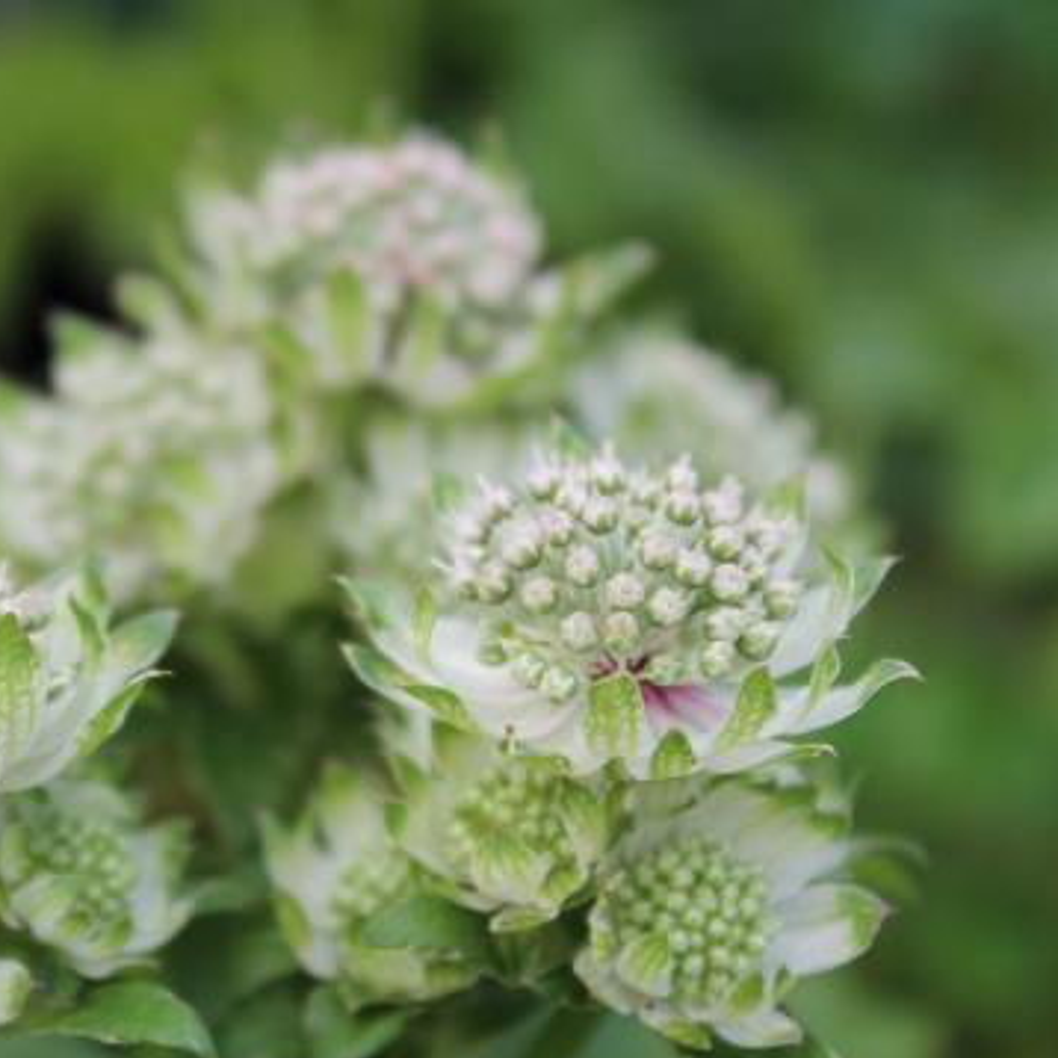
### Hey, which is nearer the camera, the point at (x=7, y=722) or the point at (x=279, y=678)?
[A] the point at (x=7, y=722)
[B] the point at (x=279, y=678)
[A] the point at (x=7, y=722)

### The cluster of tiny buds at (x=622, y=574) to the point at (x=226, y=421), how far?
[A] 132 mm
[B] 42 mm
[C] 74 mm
[B] 42 mm

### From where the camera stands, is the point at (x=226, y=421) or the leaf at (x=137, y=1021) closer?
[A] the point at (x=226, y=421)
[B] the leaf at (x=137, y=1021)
[B] the leaf at (x=137, y=1021)

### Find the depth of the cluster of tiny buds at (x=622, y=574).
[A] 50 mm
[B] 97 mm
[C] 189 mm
[C] 189 mm

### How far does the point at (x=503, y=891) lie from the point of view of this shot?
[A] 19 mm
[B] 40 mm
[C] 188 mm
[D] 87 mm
[C] 188 mm

